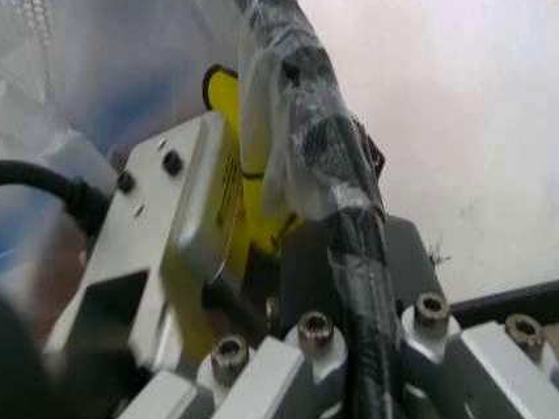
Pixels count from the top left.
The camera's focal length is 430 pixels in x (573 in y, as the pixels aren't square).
Guess how far the spot at (427, 63) is from the lens. (Unit: millimetres) A rough figure will do. Tell me briefly. Answer: It's about 419mm away.
Measure the straight-line distance from the spot at (509, 72) to the spot at (443, 84). (Unit: millimetres) A rough figure will do. Tell me briefly. Answer: The distance is about 70mm.
I'd like the distance from the camera to the spot at (504, 211). (Unit: millimetres) A rough figure will do. Tell me briefly. Answer: The spot at (504, 211) sits about 490mm away.
